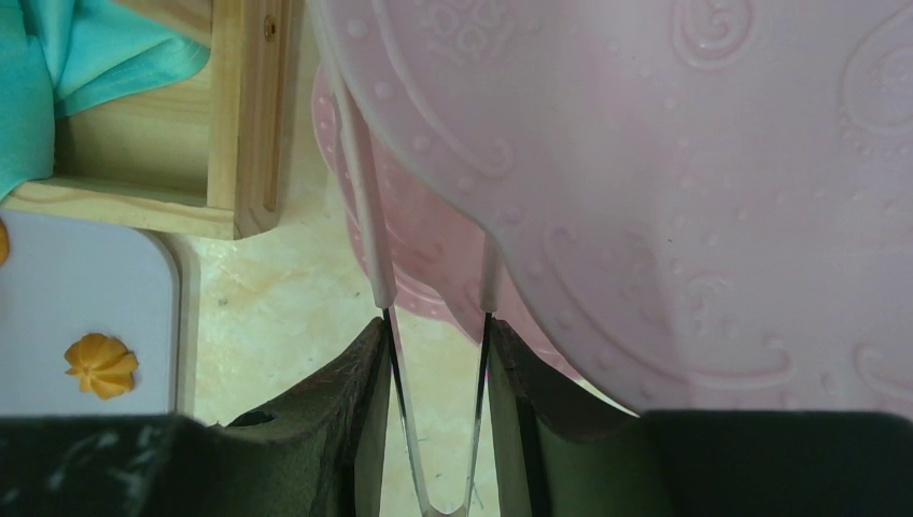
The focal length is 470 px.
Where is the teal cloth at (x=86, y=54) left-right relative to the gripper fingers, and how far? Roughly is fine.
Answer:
Left: 0.19 m.
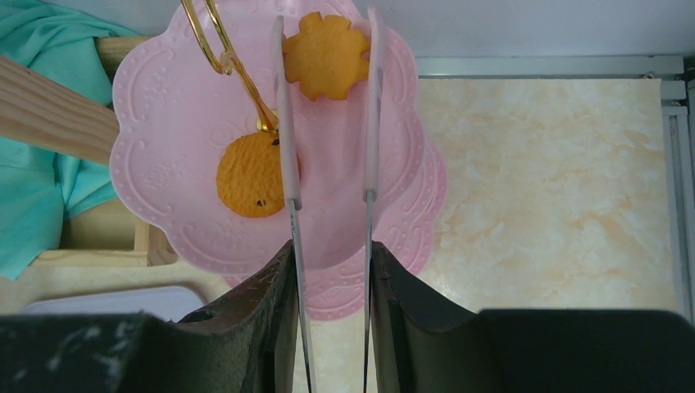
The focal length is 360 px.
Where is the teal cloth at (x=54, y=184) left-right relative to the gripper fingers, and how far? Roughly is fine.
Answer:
Left: 0.31 m.
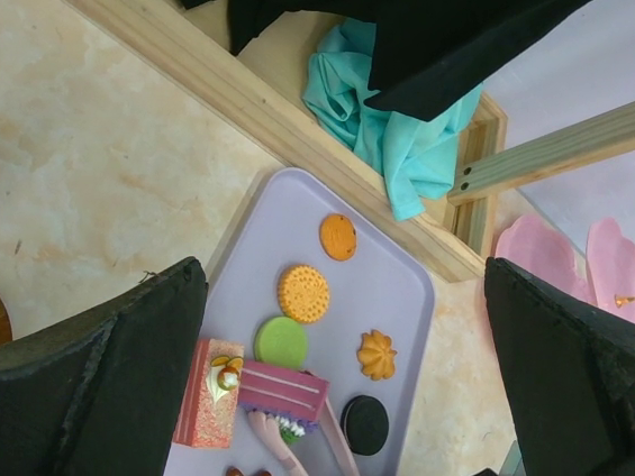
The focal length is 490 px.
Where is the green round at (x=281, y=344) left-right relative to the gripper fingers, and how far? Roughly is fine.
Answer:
Left: 0.05 m.
